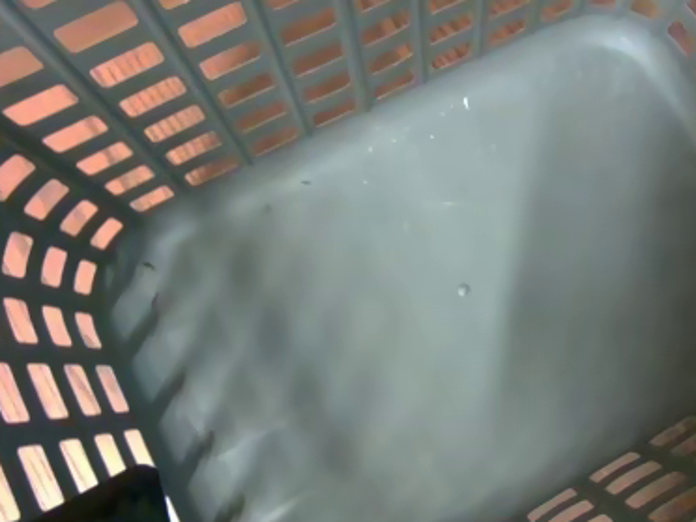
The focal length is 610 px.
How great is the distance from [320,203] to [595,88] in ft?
0.525

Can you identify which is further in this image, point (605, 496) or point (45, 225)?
point (45, 225)

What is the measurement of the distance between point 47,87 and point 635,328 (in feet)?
0.883

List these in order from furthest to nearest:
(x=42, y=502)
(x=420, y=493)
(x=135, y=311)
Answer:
(x=135, y=311) → (x=420, y=493) → (x=42, y=502)

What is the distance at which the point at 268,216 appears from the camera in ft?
1.065

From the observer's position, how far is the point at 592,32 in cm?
32.0

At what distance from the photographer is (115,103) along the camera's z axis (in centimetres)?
25.0

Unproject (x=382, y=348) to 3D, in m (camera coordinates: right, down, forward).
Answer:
(0.018, 0.043, 0.297)

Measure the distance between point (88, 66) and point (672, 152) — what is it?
272 mm

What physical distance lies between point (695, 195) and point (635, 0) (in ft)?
0.354

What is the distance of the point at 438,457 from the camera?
11.12 inches

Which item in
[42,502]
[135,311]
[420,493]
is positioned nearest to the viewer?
[42,502]

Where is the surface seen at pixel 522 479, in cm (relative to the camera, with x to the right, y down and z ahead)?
(8.3, 10.4, 27.6)

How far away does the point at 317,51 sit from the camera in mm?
269

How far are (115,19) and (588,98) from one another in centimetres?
22.7

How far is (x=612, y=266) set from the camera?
0.293 metres

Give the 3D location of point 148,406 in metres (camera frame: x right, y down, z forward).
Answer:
(-0.094, 0.070, 0.304)

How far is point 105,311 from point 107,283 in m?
0.014

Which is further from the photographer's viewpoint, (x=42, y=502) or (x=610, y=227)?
(x=610, y=227)

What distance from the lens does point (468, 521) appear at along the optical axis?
27.6 centimetres

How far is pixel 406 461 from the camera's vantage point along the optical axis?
0.932ft

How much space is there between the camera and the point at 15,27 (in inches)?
8.11
